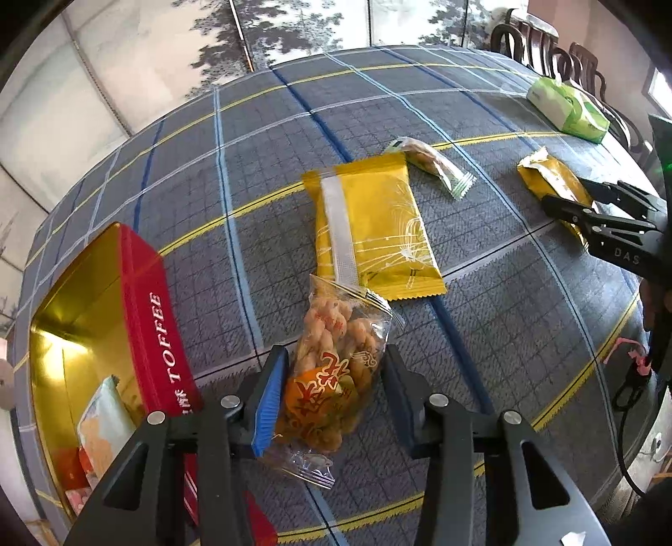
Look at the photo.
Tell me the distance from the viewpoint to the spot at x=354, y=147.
Around 198 mm.

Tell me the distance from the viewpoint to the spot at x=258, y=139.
Around 219 mm.

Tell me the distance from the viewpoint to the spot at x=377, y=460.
Around 109 mm.

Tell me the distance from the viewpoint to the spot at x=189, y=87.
Around 562 mm.

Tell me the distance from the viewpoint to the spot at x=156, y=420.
Around 60 mm.

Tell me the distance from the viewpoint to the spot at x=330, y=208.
Around 143 mm.

